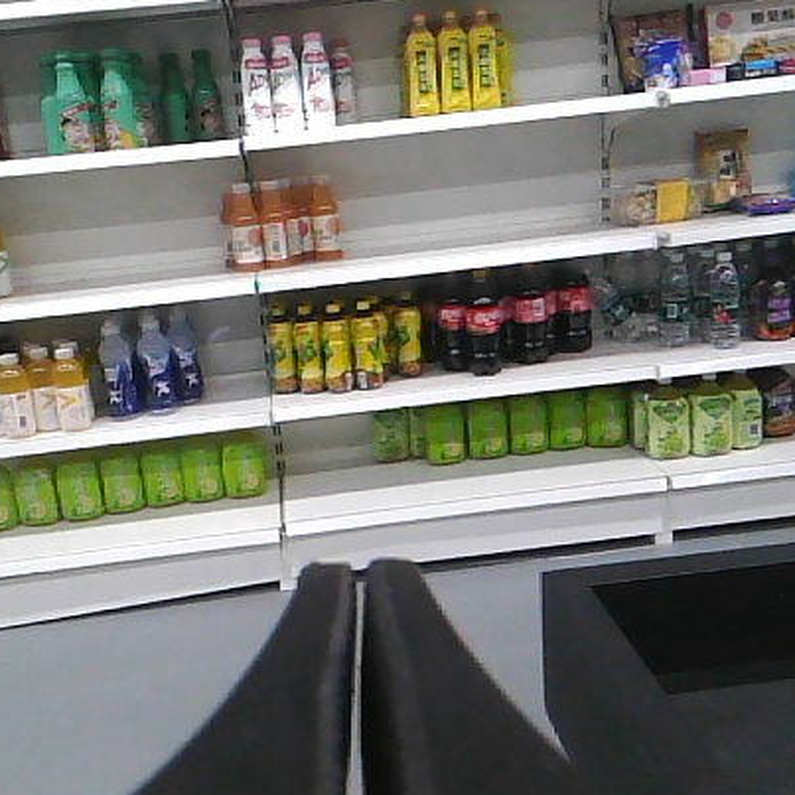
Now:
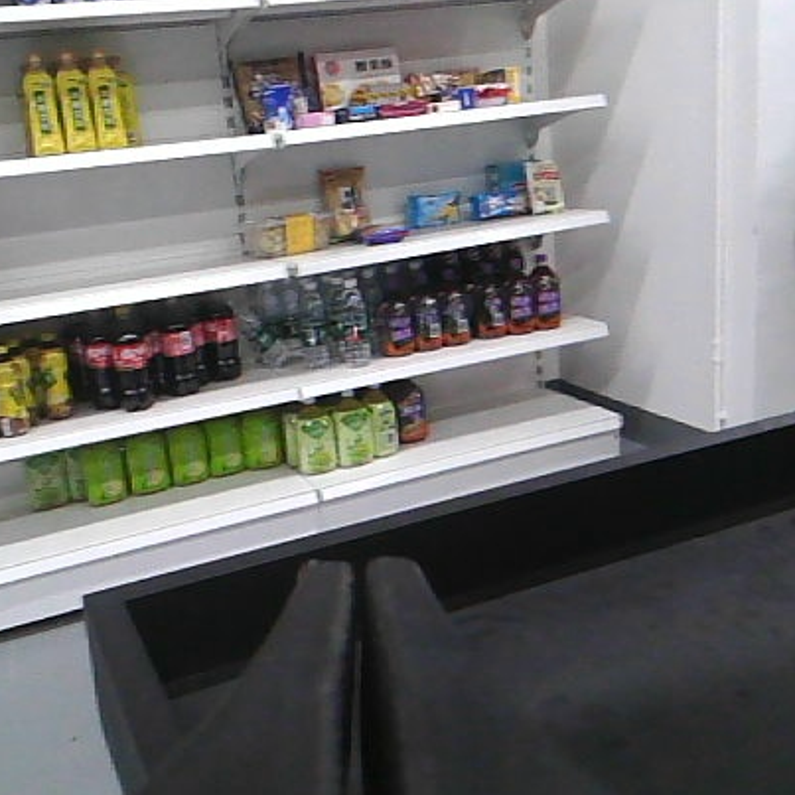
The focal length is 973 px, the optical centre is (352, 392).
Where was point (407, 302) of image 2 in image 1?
[788, 281]
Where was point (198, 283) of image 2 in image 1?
[557, 249]
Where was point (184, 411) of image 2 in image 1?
[530, 380]
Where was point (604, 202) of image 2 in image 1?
out of view
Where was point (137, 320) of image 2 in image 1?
[490, 284]
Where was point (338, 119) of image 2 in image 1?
[730, 75]
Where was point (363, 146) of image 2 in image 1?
[753, 107]
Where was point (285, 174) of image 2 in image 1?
[657, 137]
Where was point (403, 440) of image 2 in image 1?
[768, 434]
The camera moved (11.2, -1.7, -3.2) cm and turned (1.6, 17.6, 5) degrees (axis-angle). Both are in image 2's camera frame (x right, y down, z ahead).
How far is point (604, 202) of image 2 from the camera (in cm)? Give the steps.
Same point in image 1: out of view, so can't triangulate
Depth ≈ 275.5 cm
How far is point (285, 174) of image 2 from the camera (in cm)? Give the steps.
Same point in image 1: (657, 137)
Lens distortion: small
Without the rotation = (657, 137) rotated by (-1.6, -17.6, -5) degrees = (327, 165)
Parallax in x = 327 − 285 = 42 px
Pixels from centre = 327 − 352 = -25 px
Depth = (focal length × move right − pixels from centre × move ahead) ÷ parallax = (973 × 11.2 − (-25) × (-3.2)) ÷ 42 = (10897.6 − 80) ÷ 42 = 10817.6 ÷ 42 = 257.6 cm
